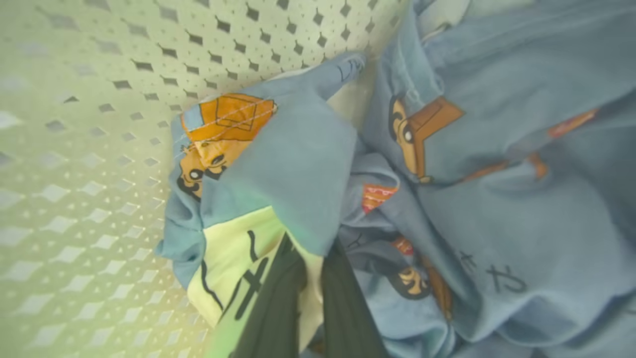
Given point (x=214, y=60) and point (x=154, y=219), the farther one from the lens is point (x=154, y=219).
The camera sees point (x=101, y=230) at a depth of 4.6 inches.
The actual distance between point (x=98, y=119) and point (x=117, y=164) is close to 1.2 inches.
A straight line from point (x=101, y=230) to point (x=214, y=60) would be 4.0 inches long.
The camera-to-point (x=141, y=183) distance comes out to 5.4 inches.
